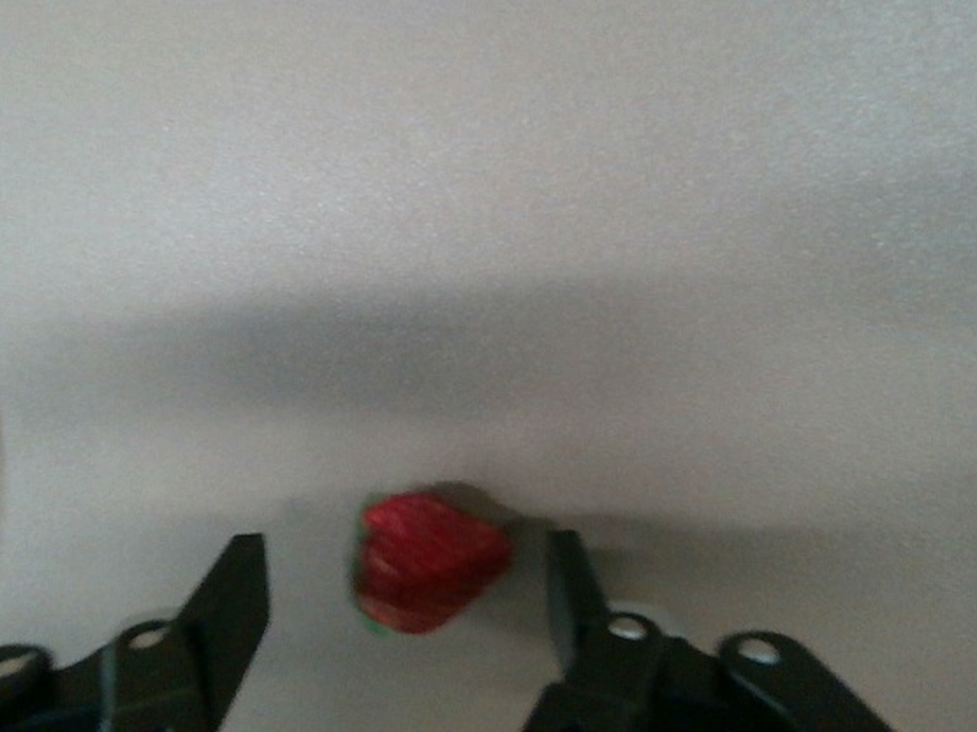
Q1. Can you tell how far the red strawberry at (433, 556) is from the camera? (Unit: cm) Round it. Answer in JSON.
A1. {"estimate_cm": 15}

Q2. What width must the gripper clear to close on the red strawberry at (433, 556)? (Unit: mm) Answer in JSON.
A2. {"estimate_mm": 29}

